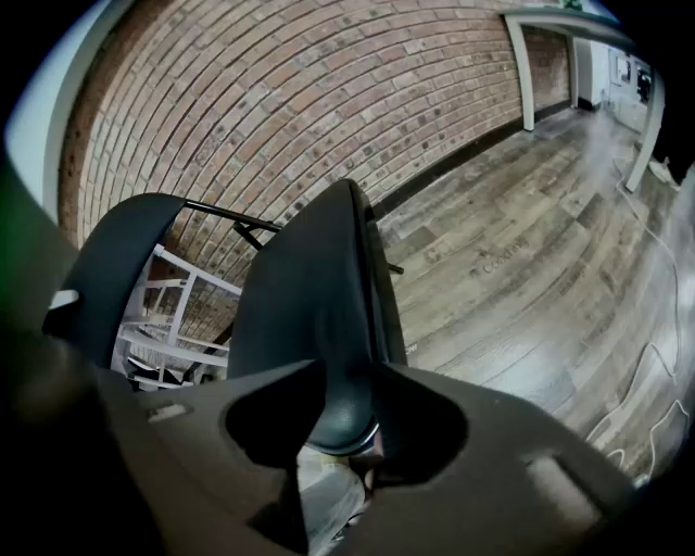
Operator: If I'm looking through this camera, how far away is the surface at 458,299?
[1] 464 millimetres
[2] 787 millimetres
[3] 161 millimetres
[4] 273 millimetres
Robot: 1
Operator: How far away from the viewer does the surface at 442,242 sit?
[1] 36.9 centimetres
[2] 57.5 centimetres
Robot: 2
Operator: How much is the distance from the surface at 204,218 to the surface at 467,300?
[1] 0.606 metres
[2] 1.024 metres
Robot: 2
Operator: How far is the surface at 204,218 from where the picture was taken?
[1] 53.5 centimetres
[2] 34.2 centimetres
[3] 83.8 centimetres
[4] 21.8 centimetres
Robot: 1
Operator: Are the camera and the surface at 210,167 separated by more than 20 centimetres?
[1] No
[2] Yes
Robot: 2
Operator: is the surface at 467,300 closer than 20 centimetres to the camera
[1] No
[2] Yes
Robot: 1
